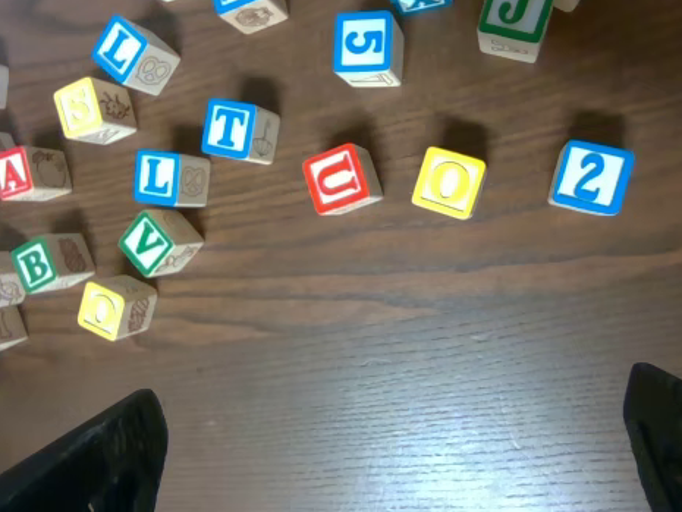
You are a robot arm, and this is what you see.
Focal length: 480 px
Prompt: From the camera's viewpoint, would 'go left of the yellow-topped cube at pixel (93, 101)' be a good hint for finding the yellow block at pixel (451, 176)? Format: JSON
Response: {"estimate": "no"}

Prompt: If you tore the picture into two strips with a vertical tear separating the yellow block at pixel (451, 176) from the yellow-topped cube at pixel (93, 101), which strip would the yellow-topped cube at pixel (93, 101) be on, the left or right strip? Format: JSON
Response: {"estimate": "left"}

